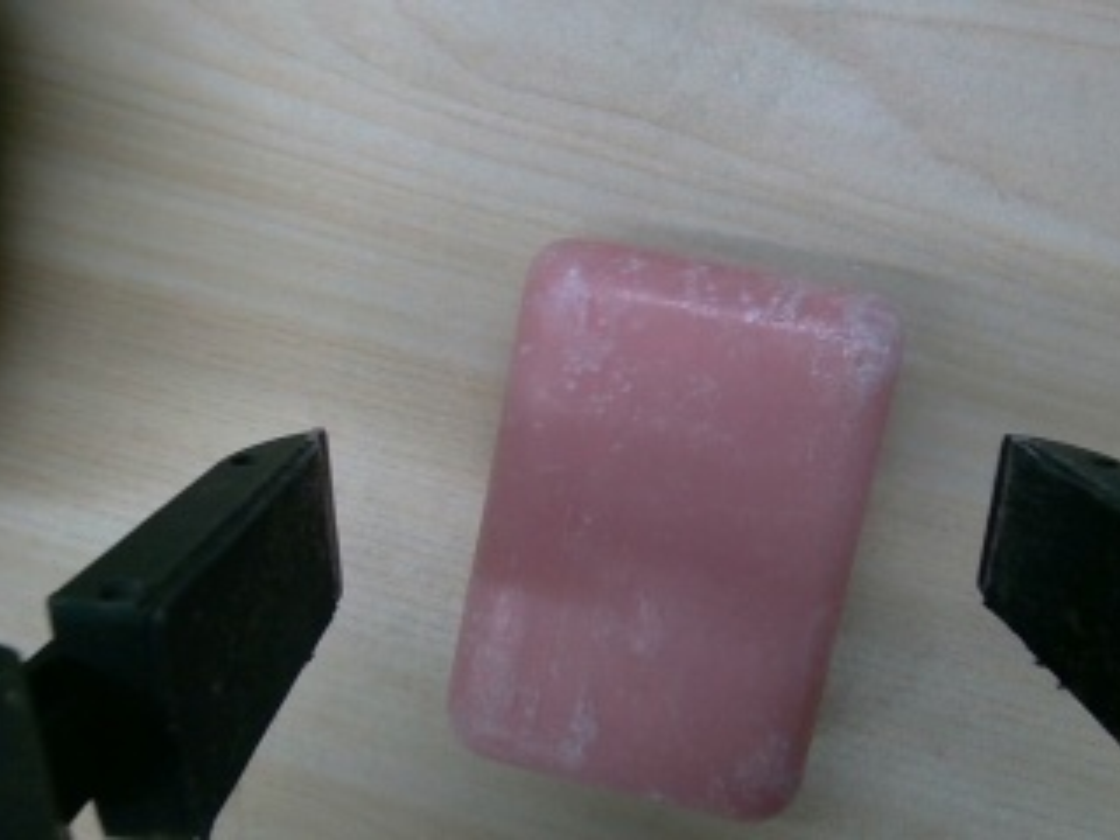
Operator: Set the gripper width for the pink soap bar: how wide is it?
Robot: Around 5.0 centimetres.
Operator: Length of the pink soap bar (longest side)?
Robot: Around 7.4 centimetres.
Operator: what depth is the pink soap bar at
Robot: Around 10.2 centimetres.
